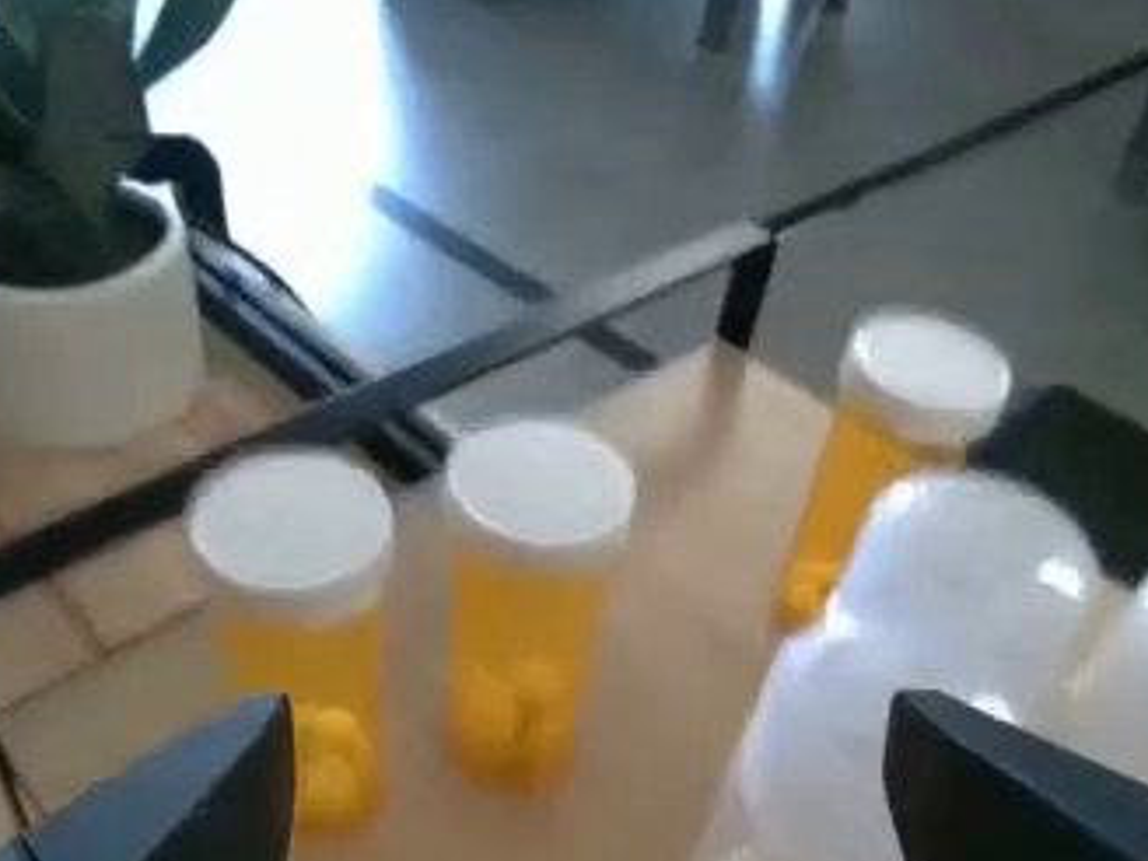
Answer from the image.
I need to know whether the white cap @ column 925, row 369 is too wide for fingers that open to 2 in. Is it? Write 1 for yes and 0 for no.
=> 0
The spot occupied by the white bottle @ column 964, row 589 is where the white-capped orange bottle @ column 288, row 512 needs to end up; what move in the camera's left/right, up/down and forward/back directions gets it there? Use inches.
=> 3.5 in right, 0.4 in down, 0.2 in forward
Please say whether the white cap @ column 925, row 369 appears left or right of the white-capped orange bottle @ column 288, row 512 in the photo.
=> right
relative to the white cap @ column 925, row 369, is the white-capped orange bottle @ column 288, row 512 down or up in the photo
=> down
